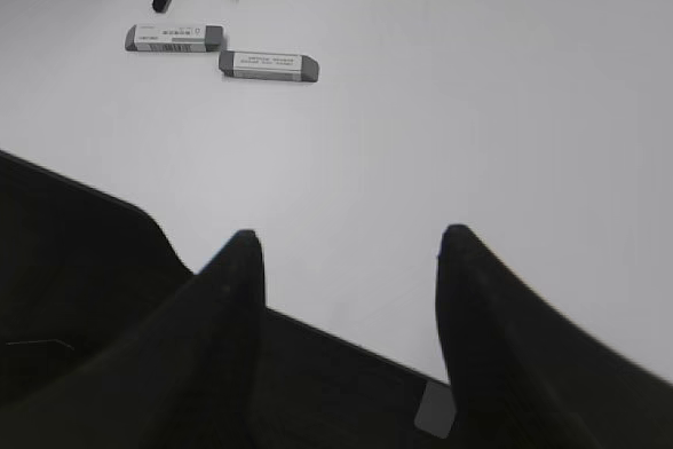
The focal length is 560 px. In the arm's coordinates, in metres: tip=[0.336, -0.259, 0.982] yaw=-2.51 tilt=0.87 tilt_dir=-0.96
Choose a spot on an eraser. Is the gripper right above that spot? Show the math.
Eraser: at (264, 65)
Going straight down, the gripper lands at: (333, 403)
Error right in the image ≈ -0.048 m
Error up in the image ≈ 0.180 m
Image right, in the arm's axes = (cos(yaw), sin(yaw)) = (cos(-2.51), sin(-2.51)) = (-0.807, -0.590)
Image up, in the arm's axes = (-sin(yaw), cos(yaw)) = (0.590, -0.807)
Move = error right × image right + error up × image up = -0.048 × (-0.807, -0.590) + 0.180 × (0.590, -0.807) = (0.145, -0.117) m
Target = tip + move = (0.336, -0.259) + (0.145, -0.117) = (0.481, -0.376) m
Length of the move = √(0.145² + (-0.117)²) = 0.186 m
Lined up (within 0.02 m)? 0.186 ≥ 0.02, so no
